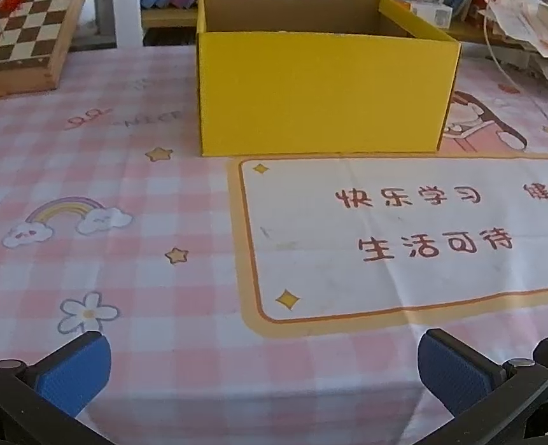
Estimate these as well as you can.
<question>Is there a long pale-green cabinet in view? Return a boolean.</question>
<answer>False</answer>
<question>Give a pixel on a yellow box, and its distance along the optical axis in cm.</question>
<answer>(322, 93), 39.9 cm</answer>
